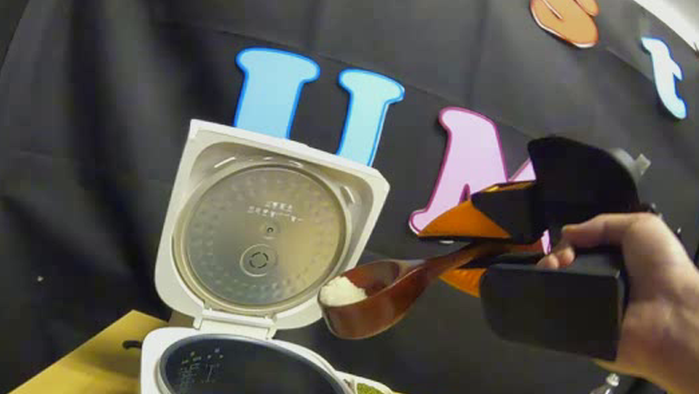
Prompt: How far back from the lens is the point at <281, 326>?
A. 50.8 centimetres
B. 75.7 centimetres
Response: A

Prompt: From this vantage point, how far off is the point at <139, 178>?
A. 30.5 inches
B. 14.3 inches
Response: A

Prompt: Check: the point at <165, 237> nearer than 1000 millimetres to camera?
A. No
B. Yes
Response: B

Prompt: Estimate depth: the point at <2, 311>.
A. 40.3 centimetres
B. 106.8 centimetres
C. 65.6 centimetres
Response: C

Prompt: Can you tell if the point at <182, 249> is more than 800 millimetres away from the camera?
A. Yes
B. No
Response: B

